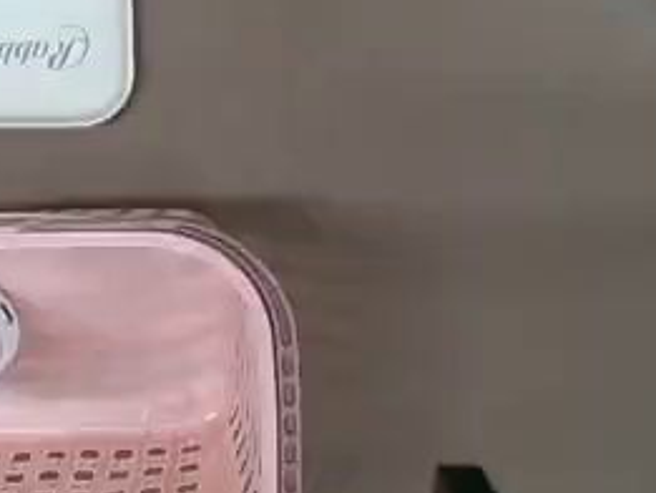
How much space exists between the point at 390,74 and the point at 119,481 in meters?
0.302

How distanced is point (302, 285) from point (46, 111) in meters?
0.199

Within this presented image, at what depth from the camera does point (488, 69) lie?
2.029ft

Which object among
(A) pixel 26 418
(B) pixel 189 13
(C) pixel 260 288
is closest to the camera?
(C) pixel 260 288

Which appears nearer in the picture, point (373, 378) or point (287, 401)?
point (287, 401)

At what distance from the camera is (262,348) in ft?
1.519

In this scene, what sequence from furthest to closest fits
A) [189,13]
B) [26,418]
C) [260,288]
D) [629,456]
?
[629,456]
[26,418]
[189,13]
[260,288]

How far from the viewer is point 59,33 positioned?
0.589 metres

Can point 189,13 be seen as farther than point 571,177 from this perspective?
No

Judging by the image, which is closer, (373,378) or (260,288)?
(260,288)

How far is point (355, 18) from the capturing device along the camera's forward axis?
1.983 ft

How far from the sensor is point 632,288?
2.155 ft

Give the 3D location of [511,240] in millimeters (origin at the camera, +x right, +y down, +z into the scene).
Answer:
(115, -5, 643)

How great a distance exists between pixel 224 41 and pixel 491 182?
19.1 centimetres

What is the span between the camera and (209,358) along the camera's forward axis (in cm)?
64.0

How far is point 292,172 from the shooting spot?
2.042ft

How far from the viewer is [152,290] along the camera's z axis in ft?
2.056

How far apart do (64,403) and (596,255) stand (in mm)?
358

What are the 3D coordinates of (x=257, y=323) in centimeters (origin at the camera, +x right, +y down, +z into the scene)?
(-3.4, 3.5, 46.2)

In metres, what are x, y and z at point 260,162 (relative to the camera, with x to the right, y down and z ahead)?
(-0.044, -0.054, 0.619)

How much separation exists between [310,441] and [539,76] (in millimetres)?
278

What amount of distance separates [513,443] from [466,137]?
0.206 meters

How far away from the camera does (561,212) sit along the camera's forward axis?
64.2 cm
